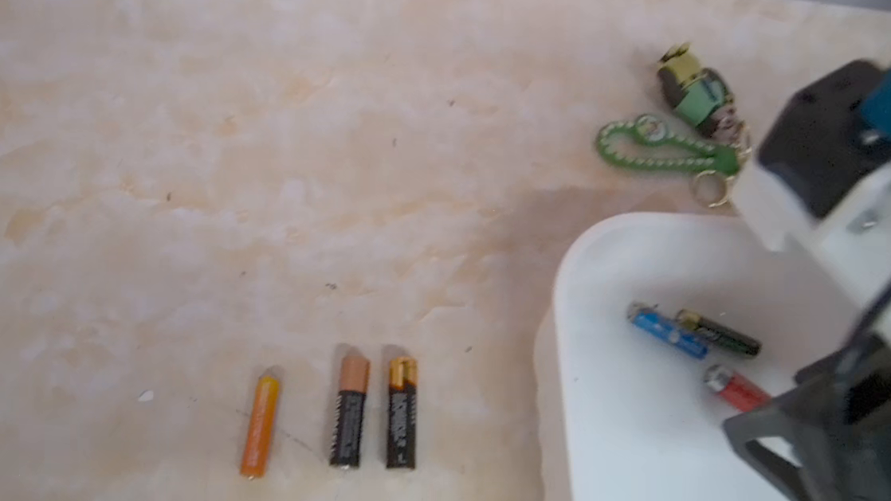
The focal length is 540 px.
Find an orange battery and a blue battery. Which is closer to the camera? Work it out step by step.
Orange battery: pixel (261, 424), depth ≈ 24.4 cm
Blue battery: pixel (643, 314), depth ≈ 28.6 cm
Comparison: 24.4 < 28.6
Closer: orange battery
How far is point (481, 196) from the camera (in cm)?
31.6
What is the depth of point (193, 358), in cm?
26.1
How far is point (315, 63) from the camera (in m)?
0.340
